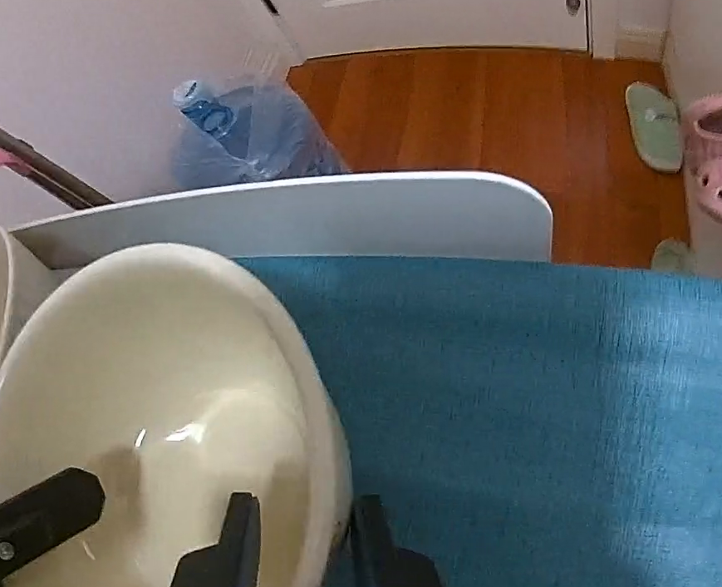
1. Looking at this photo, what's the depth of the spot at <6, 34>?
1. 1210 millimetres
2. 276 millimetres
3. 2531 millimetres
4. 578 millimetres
4
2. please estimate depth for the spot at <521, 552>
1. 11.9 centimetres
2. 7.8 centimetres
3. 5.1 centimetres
1
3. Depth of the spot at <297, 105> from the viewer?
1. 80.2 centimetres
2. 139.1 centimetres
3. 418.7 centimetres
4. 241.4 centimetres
1
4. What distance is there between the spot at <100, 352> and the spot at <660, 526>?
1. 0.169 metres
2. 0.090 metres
1
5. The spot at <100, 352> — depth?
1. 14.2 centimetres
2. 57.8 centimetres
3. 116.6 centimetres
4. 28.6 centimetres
1
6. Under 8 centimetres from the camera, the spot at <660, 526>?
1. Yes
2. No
2
